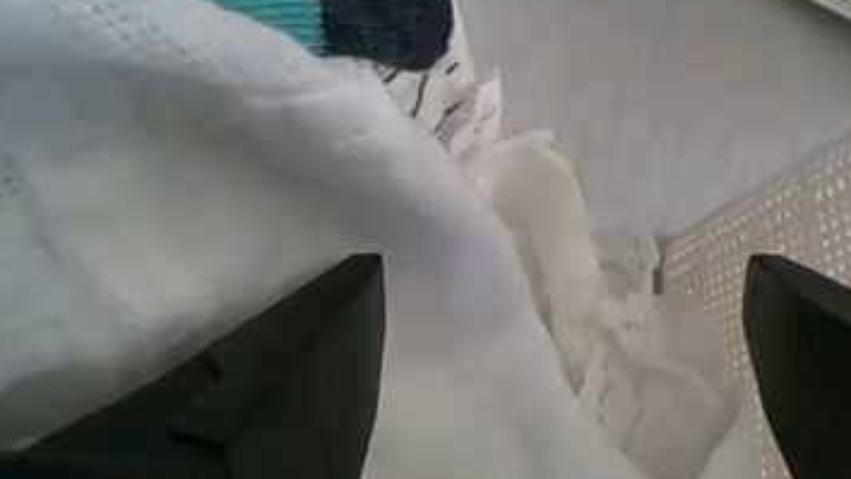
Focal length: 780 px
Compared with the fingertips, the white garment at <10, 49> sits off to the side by 5.2 centimeters to the left.
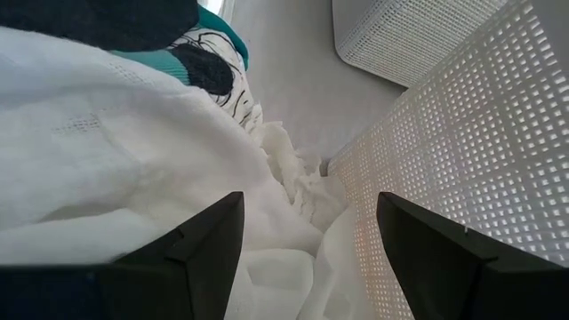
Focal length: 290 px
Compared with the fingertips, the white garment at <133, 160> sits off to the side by 6.2 centimeters to the left.
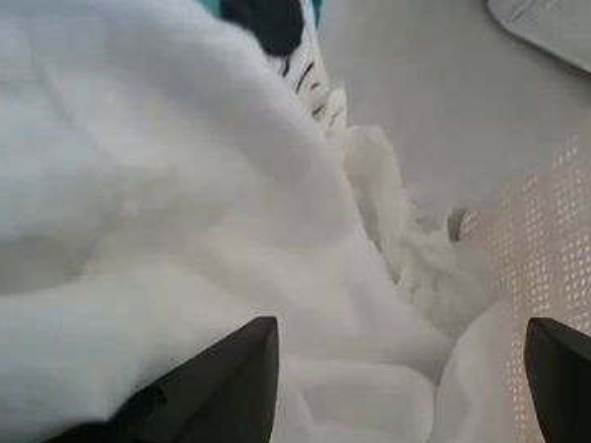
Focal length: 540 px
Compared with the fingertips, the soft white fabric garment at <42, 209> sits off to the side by 5.9 centimeters to the left.
